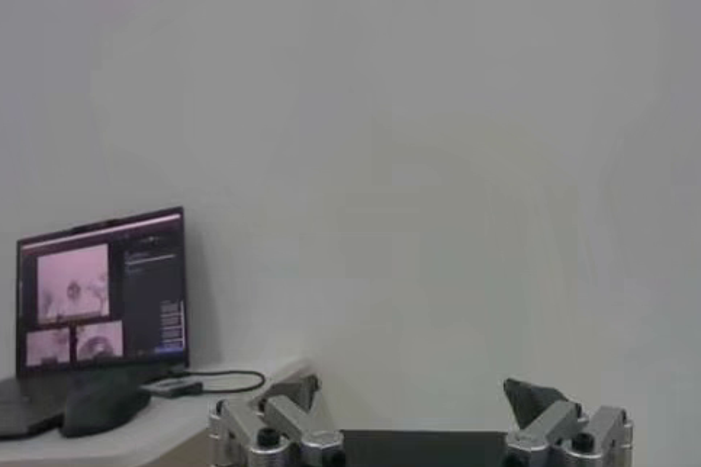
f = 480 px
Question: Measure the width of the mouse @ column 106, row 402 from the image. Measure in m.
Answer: 0.085 m.

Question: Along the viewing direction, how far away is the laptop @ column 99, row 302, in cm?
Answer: 75.4 cm.

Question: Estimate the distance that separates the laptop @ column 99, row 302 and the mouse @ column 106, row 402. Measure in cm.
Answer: 34.6 cm.

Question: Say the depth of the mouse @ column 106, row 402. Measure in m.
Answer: 0.471 m.

